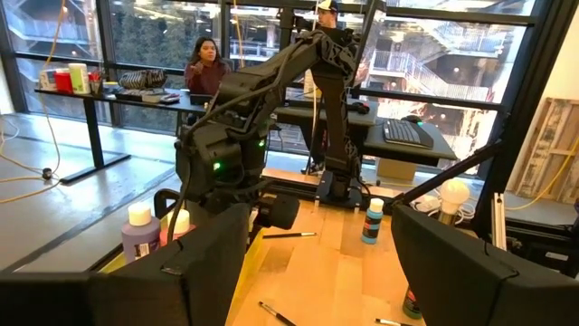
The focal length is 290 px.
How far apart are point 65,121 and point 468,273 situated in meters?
4.976

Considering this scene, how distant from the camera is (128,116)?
3.846 metres

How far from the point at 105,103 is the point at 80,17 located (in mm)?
1043

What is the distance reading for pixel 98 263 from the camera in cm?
49.0

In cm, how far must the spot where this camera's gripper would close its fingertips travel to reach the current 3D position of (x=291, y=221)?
34.2

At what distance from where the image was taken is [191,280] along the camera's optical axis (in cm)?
6.1

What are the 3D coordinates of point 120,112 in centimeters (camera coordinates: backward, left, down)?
(-384.4, 226.7, -70.4)

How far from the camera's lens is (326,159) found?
75.2 centimetres

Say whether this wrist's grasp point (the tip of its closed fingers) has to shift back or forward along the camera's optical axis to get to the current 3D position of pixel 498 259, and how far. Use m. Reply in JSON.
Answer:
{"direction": "back", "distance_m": 0.044}

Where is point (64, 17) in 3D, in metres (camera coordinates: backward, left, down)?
(-3.584, 2.815, -1.833)

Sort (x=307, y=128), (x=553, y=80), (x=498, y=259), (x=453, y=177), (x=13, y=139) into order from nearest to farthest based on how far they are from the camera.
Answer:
(x=498, y=259)
(x=453, y=177)
(x=307, y=128)
(x=553, y=80)
(x=13, y=139)

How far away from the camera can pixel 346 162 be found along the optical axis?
73.5 cm

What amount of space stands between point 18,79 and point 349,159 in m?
5.137

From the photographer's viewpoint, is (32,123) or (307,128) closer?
(307,128)

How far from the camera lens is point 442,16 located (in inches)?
116.39

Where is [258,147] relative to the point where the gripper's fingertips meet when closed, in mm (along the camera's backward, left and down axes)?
(-296, 57, -45)

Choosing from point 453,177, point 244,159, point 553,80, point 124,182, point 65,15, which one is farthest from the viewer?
point 65,15

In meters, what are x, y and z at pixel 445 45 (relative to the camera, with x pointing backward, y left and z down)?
(-3.078, -1.625, -1.274)

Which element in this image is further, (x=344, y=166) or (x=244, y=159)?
(x=344, y=166)

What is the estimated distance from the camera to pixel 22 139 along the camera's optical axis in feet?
10.766

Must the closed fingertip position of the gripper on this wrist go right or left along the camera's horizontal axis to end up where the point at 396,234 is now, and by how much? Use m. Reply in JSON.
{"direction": "right", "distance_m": 0.026}

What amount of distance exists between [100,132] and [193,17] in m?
1.889

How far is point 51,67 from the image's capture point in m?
3.831

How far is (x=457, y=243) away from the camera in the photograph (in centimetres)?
7.4

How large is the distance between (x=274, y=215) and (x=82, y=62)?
4.457 m

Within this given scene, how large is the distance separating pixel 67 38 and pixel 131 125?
1298 mm

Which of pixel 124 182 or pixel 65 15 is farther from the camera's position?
pixel 65 15
